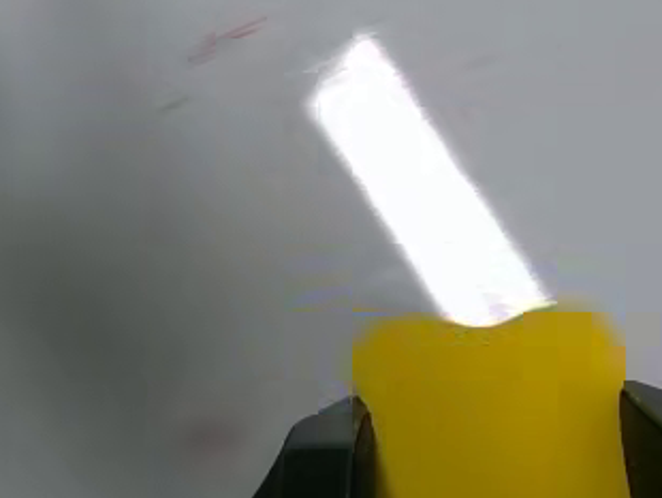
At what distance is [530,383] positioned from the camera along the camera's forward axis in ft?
0.303

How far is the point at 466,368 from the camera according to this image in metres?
0.094

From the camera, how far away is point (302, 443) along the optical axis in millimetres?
83

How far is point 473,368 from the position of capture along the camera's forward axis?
3.71 inches

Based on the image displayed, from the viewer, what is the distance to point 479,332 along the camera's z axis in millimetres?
97
